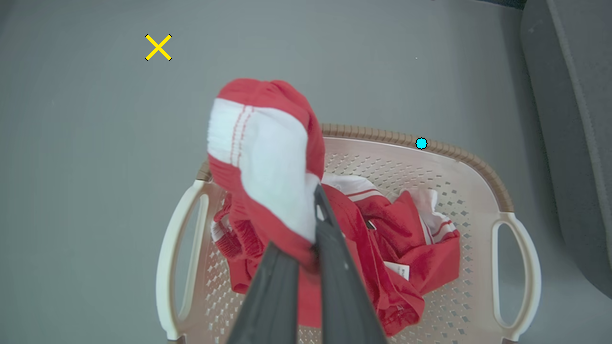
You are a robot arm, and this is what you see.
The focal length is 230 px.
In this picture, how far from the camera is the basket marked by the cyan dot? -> 0.250 meters
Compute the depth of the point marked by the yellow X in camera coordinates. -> 0.372 meters
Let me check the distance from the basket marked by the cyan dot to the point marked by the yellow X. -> 0.429 meters
